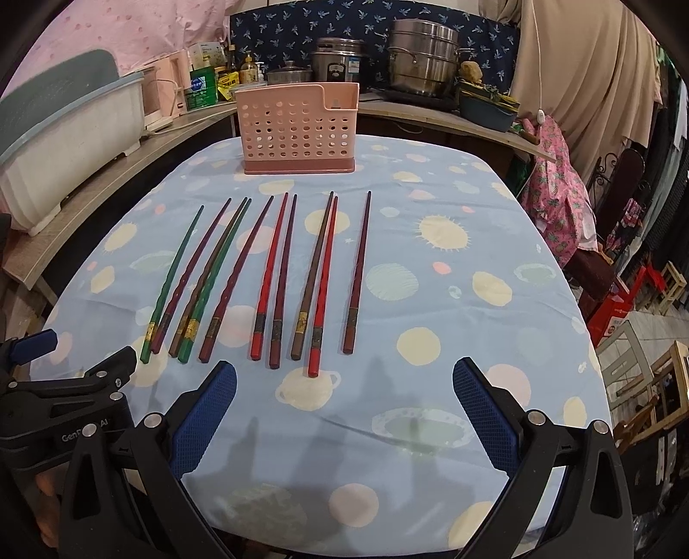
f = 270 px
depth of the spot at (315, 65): 79.4 cm.
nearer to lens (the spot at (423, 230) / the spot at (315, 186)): The spot at (423, 230).
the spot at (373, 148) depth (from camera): 48.4 cm.
